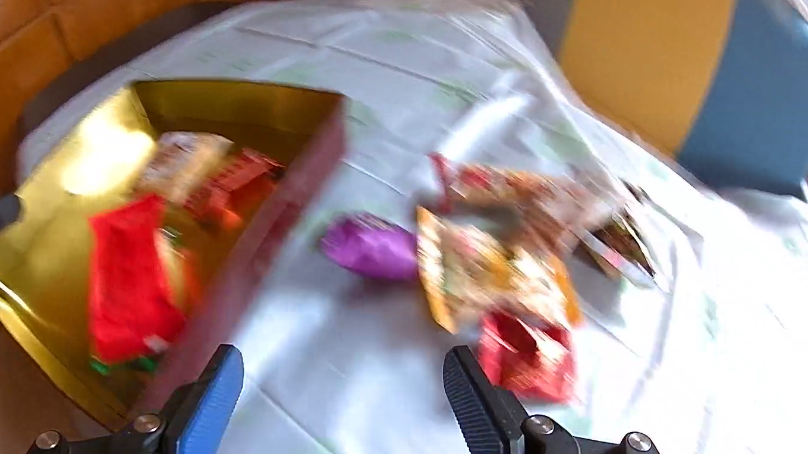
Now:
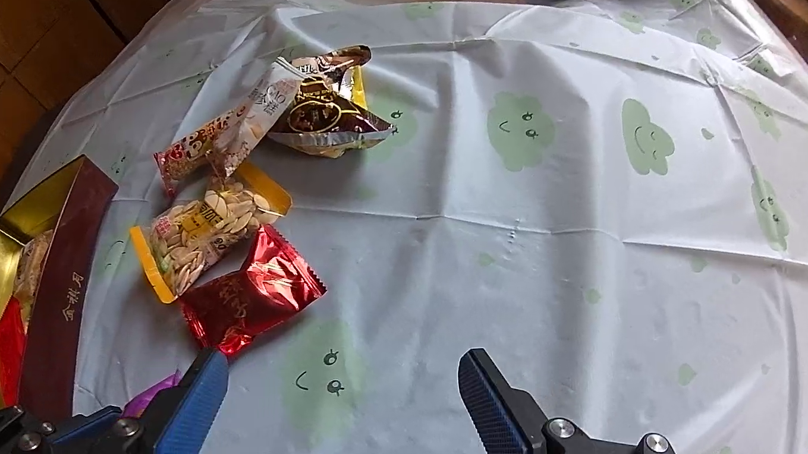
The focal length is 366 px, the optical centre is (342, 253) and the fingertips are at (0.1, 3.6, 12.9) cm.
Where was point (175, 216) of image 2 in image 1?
[481, 245]
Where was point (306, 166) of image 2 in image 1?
[584, 270]
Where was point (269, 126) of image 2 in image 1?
[593, 227]
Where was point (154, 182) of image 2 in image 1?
[411, 177]
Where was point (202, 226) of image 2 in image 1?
[500, 273]
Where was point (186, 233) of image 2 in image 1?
[484, 269]
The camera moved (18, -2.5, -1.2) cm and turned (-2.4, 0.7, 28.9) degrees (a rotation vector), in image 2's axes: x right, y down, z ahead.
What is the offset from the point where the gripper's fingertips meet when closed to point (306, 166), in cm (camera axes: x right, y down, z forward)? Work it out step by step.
Match in image 1: (584, 270)
Lens distortion: too large to triangulate
Depth ≈ 23.8 cm
Right of the camera ≈ -2.4 cm
Down from the camera ≈ -5.8 cm
Offset = (right, down, depth) - fingertips = (-2.4, -5.8, 23.8) - (0.1, 3.6, 12.9) = (-2.5, -9.4, 10.9) cm
Between the fingers? no
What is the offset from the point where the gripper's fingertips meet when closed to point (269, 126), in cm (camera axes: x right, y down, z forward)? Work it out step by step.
Match in image 1: (593, 227)
Lens distortion: too large to triangulate
Depth ≈ 21.6 cm
Right of the camera ≈ -4.6 cm
Down from the camera ≈ -7.9 cm
Offset = (right, down, depth) - fingertips = (-4.6, -7.9, 21.6) - (0.1, 3.6, 12.9) = (-4.7, -11.5, 8.7) cm
Between the fingers? no
